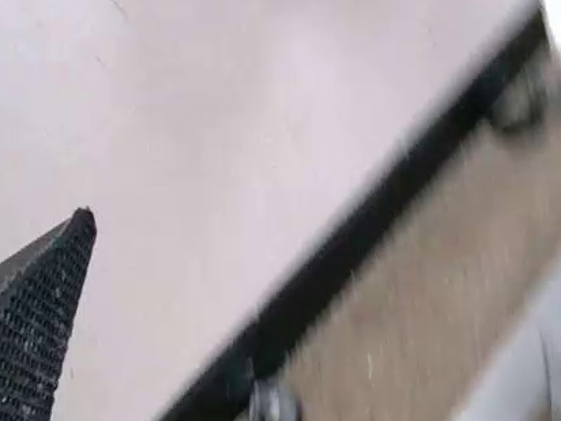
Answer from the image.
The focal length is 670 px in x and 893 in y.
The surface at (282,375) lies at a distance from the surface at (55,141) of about 27.1 cm.
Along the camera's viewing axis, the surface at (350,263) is 64.8 cm out.
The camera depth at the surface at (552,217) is 63.3 cm.
